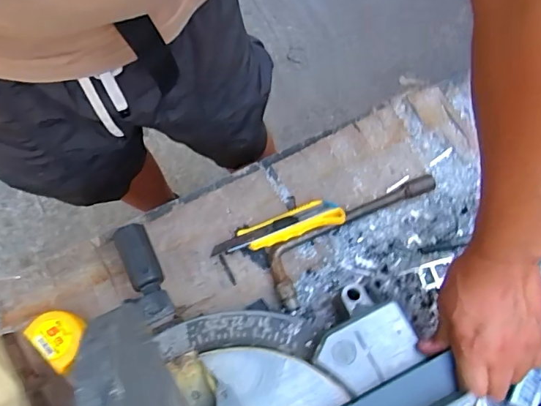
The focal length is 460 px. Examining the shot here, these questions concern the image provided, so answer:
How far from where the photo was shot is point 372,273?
23.16 inches

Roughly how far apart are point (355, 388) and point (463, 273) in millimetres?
162

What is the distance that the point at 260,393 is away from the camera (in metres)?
0.465

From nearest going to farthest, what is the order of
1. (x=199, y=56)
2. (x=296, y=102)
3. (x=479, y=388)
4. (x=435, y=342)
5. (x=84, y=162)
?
1. (x=479, y=388)
2. (x=435, y=342)
3. (x=199, y=56)
4. (x=84, y=162)
5. (x=296, y=102)

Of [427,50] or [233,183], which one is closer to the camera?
[233,183]

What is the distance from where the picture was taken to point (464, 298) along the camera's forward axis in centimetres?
43.5

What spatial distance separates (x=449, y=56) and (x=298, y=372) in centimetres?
133.1

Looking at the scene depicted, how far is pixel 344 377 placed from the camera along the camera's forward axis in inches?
18.72

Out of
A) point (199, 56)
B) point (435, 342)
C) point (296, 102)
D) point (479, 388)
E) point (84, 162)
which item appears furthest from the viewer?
point (296, 102)

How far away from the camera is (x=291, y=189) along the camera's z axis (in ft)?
2.052

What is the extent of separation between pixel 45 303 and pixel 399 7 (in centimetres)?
148.4

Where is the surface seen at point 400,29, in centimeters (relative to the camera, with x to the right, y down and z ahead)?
(43.6, -57.6, 158.1)

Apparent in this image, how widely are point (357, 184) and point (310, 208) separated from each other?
0.082 metres

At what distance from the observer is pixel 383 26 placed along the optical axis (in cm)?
159.0

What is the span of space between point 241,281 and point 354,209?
6.97 inches

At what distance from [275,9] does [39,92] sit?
3.754 ft

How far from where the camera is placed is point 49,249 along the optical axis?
1299mm

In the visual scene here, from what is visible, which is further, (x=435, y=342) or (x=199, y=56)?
(x=199, y=56)

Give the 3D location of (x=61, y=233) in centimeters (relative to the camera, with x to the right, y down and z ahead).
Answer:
(-59.3, 8.9, 132.6)

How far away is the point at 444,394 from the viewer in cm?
44.1

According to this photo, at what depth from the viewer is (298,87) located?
58.56 inches

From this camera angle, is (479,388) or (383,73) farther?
(383,73)

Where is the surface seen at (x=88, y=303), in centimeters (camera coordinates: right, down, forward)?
(-22.3, 12.3, 56.6)
